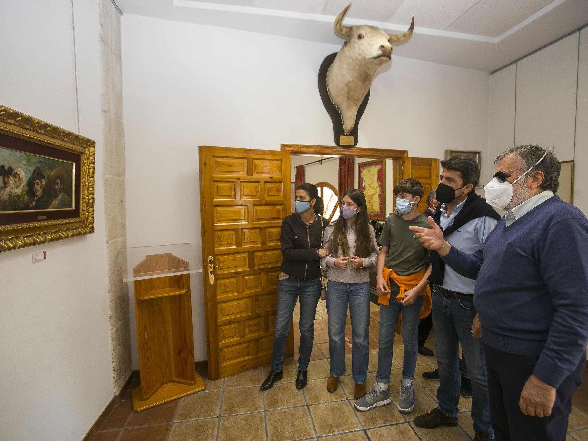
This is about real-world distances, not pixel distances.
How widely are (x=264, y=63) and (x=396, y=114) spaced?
65.9 inches

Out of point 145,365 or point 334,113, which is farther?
point 334,113

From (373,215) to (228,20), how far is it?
405 centimetres

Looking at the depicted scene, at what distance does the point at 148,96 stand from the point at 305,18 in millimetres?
1659

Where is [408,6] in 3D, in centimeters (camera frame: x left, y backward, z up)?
(-106, -262, 197)

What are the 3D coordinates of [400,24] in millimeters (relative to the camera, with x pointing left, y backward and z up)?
(-1093, -2893, 1995)

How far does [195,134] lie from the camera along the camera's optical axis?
2.84 meters

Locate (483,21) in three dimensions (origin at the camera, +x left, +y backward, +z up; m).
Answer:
(-1.88, -2.80, 1.98)

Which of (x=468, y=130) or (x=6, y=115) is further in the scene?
(x=468, y=130)

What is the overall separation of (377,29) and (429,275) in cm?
225

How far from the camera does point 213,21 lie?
109 inches

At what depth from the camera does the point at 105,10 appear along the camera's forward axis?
7.61 feet

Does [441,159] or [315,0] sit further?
[441,159]

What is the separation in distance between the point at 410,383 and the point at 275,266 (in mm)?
1532

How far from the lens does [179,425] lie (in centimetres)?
216

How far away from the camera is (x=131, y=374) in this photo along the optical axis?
2.74 meters

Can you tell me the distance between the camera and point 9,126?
1329mm

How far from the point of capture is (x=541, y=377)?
106 cm

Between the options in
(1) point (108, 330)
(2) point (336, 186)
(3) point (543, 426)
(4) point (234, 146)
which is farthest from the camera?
(2) point (336, 186)

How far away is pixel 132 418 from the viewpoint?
2.25 metres

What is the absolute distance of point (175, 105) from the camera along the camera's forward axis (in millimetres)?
2772

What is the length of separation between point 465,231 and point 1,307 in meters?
2.49

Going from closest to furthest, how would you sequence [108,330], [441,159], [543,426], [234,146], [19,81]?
1. [543,426]
2. [19,81]
3. [108,330]
4. [234,146]
5. [441,159]
